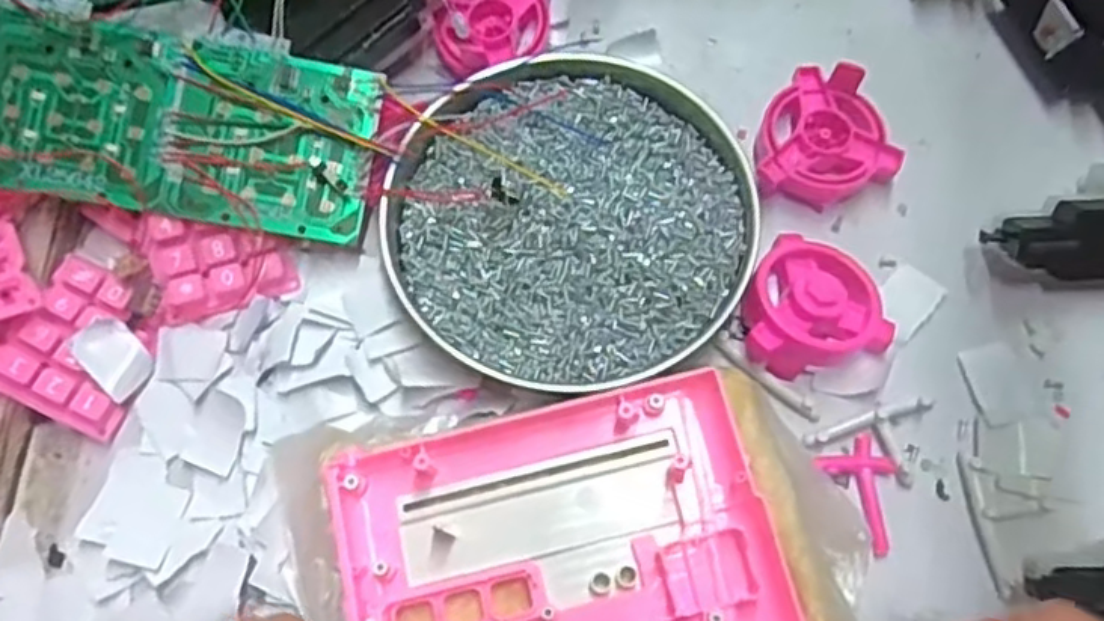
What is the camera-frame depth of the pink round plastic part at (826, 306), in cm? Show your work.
Edges: (743, 325), (894, 325)
True size across the line of sight ~ 5.6 cm
Size in the image = 894 - 743 = 151 px
Focal length ~ 880 px
Distance = focal length * true size / size in the image = 880 * 5.6 / 151 = 32.6 cm
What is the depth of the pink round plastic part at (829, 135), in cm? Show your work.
Edges: (753, 151), (904, 151)
True size across the line of sight ~ 6.0 cm
Size in the image = 904 - 753 = 151 px
Distance = focal length * true size / size in the image = 880 * 6.0 / 151 = 35.0 cm
